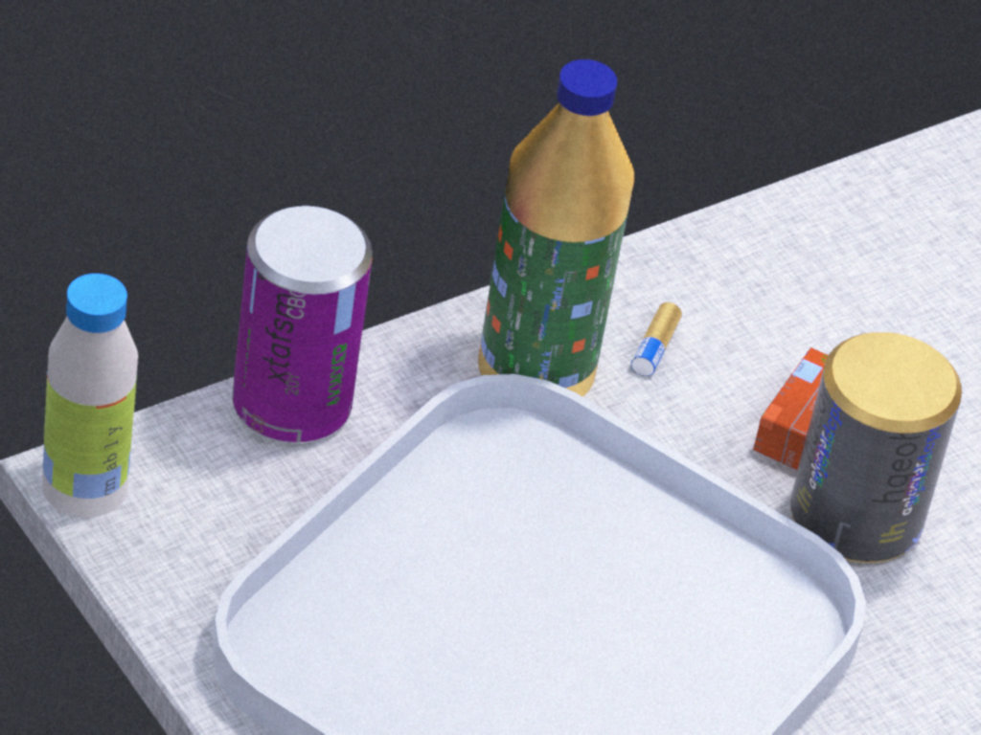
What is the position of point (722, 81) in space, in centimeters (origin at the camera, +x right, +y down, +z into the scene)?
(23.2, -28.5, 382.0)

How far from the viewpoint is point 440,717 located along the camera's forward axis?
1950mm

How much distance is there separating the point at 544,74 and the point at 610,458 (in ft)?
5.69

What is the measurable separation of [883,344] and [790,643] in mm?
166

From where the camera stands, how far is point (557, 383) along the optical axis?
6.913 ft

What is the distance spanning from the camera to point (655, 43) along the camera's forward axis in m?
3.85

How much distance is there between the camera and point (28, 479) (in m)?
2.04

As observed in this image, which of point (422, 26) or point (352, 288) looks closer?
point (352, 288)

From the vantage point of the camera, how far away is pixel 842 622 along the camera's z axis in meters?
2.03

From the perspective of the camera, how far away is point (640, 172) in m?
3.71

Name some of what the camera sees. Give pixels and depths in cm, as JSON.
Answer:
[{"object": "battery", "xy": [656, 339], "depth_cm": 215.0}]

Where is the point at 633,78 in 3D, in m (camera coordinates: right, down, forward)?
(0.142, -0.287, 3.807)

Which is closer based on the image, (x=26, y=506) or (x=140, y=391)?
(x=26, y=506)

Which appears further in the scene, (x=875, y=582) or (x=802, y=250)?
(x=802, y=250)

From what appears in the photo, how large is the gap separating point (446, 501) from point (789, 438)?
0.637ft

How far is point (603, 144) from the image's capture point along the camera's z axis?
200.8 cm

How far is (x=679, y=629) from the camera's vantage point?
2.01m

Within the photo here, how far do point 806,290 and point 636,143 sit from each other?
5.036ft
